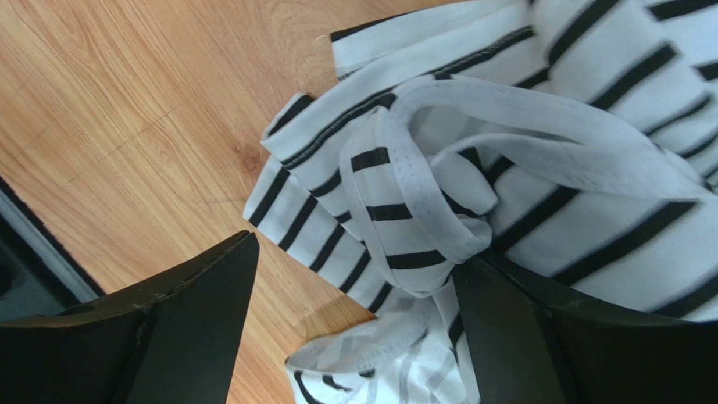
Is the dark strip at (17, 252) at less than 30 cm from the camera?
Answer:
Yes
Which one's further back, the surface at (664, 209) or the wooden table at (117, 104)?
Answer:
The wooden table at (117, 104)
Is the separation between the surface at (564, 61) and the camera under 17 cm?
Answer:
Yes
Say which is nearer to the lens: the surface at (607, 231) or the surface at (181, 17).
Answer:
The surface at (607, 231)
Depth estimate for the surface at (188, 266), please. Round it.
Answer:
Roughly 10 cm
